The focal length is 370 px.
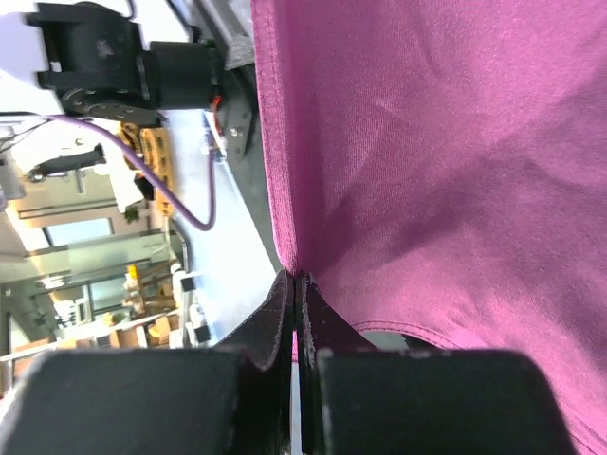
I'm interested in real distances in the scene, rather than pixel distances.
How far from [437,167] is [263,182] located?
0.631ft

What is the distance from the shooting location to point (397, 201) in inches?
6.41

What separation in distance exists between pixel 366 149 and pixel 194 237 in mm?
552

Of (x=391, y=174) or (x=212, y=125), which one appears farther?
(x=212, y=125)

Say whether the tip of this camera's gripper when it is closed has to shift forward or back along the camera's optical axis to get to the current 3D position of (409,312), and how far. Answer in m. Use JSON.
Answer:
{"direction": "forward", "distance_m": 0.024}

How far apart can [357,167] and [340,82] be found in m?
0.038

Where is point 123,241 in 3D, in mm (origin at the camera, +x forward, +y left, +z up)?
(5383, 2596, -187)

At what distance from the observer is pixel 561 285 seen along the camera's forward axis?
0.130 m

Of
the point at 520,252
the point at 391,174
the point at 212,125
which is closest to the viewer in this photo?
the point at 520,252

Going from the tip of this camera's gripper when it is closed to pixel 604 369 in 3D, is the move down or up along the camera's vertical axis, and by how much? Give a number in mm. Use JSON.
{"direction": "down", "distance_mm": 26}

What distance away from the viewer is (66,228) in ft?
16.946

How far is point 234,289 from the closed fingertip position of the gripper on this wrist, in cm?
34.7

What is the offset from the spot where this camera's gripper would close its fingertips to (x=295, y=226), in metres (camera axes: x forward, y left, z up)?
(-0.006, 0.000, 0.022)

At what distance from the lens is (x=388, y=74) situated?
15.9cm

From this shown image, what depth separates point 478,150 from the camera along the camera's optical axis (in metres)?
0.142

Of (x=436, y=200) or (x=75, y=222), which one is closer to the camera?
(x=436, y=200)

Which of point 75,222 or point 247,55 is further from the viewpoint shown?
point 75,222

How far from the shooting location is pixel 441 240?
0.525 ft

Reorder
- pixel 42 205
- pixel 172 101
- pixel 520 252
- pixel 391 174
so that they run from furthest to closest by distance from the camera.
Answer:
pixel 42 205 → pixel 172 101 → pixel 391 174 → pixel 520 252

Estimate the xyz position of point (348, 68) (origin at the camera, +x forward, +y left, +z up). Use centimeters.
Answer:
(16.3, -2.1, 7.0)

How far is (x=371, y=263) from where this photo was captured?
0.169 meters

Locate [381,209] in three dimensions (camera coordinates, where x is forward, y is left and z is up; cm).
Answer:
(16.4, -3.5, 0.9)

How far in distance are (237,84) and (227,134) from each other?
0.058 metres

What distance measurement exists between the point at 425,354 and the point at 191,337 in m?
0.756

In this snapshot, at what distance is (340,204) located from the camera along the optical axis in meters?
0.162

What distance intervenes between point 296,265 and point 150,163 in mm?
685

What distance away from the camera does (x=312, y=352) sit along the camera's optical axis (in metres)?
0.073
